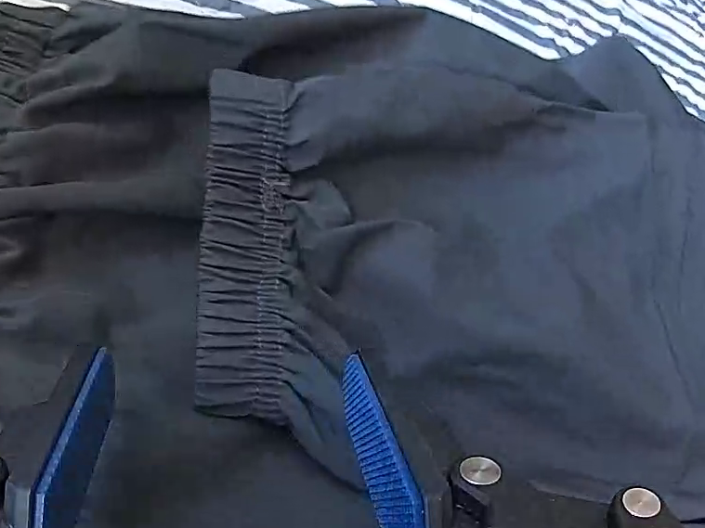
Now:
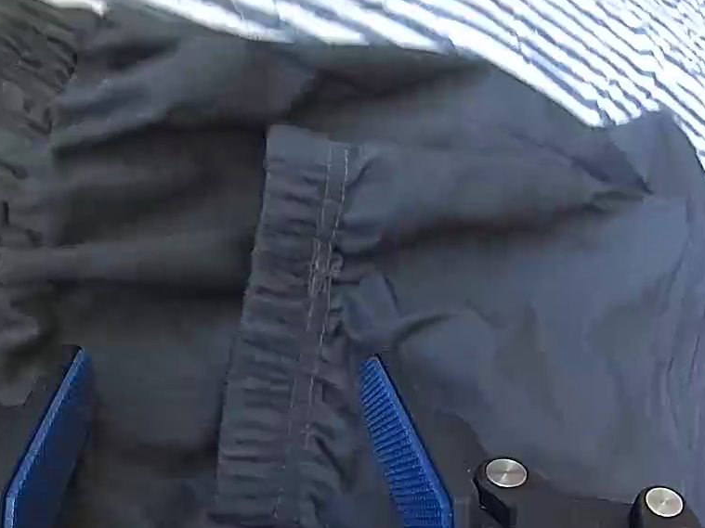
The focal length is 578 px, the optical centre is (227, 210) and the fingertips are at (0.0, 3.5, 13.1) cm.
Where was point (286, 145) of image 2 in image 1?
[226, 85]
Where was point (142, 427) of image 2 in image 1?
[122, 329]
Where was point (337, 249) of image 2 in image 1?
[284, 169]
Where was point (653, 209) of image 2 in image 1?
[611, 124]
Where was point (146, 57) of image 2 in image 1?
[103, 35]
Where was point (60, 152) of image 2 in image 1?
[32, 114]
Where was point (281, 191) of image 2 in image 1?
[224, 122]
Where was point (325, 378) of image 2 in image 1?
[288, 278]
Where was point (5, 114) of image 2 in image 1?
out of view
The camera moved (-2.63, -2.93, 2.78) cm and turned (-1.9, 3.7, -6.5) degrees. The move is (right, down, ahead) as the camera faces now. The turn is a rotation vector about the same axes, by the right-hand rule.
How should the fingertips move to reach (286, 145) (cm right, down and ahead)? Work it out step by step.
Match in image 1: (226, 85)
Lens distortion: small
Corrected for the turn = (226, 85) rotated by (1.9, -3.7, 6.5) degrees = (204, 63)
Disparity in x = 204 - 286 = -82 px
Pixels from centre = 204 - 227 = -23 px
Depth = (focal length · move right - pixels from centre · move ahead) / disparity = (578 · (-2.63) - (-23) · 2.78) / (-82) = (-1520.14 - (-63.94)) / (-82) = -1456.2 / (-82) = 17.8 cm
Right of the camera = (x - centre x) · depth / focal length = (286 - 227) · 17.8 / 578 = 1.8 cm
Down from the camera = (y - centre y) · depth / focal length = (145 - 210) · 17.8 / 578 = -2.0 cm
Offset = (right, down, depth) - fingertips = (1.8, -2.0, 17.8) - (0.0, 3.5, 13.1) = (1.8, -5.5, 4.7) cm
Between the fingers? no
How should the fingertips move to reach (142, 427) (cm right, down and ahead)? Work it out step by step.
Match in image 1: (122, 329)
Lens distortion: small
Corrected for the turn = (122, 329) rotated by (1.9, -3.7, 6.5) degrees = (72, 296)
Disparity in y = 296 - 427 = -131 px
Pixels from centre = 296 - 210 = 86 px
Depth = (focal length · move down - pixels from centre · move ahead) / disparity = (578 · (-2.93) - 86 · 2.78) / (-131) = (-1693.54 - 239.08) / (-131) = -1932.62 / (-131) = 14.8 cm
Right of the camera ≈ -2.3 cm
Down from the camera ≈ 5.8 cm
Offset = (right, down, depth) - fingertips = (-2.3, 5.8, 14.8) - (0.0, 3.5, 13.1) = (-2.3, 2.3, 1.7) cm
Between the fingers? no
